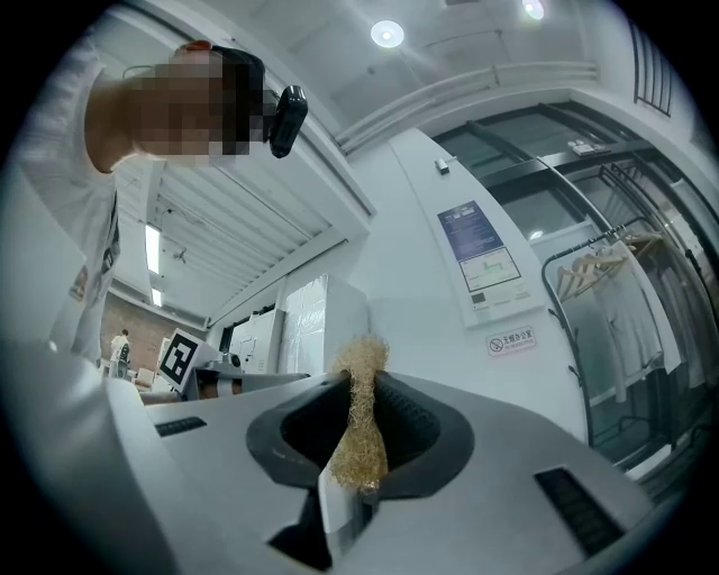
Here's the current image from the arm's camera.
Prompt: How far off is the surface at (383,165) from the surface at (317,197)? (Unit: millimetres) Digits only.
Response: 1385

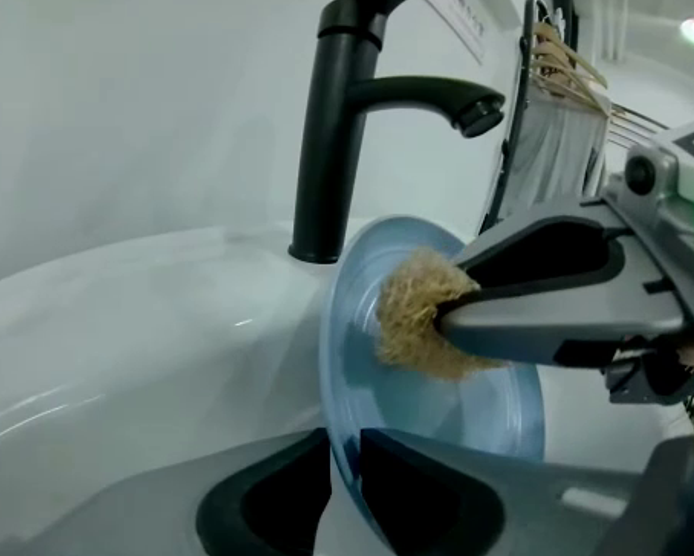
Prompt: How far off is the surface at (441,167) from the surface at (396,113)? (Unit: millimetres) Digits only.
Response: 145

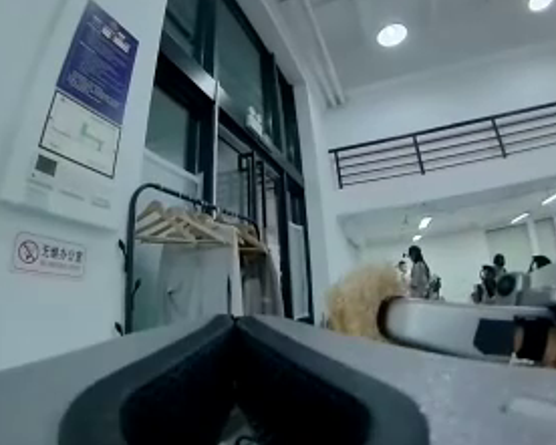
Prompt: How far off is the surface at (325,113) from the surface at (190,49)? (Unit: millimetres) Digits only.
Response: 4124

